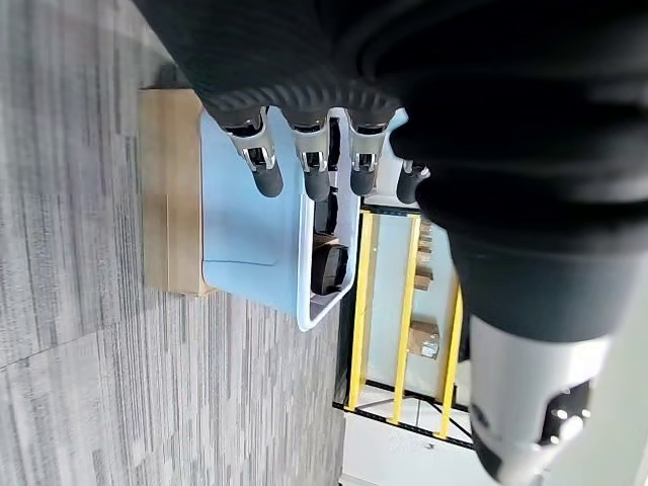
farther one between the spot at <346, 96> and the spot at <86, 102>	spot at <86, 102>
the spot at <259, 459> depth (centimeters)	122.0
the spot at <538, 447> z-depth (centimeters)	6.2
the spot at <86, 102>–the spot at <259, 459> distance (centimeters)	125.0
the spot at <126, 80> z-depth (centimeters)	50.9
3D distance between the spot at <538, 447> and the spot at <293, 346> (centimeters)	140.6
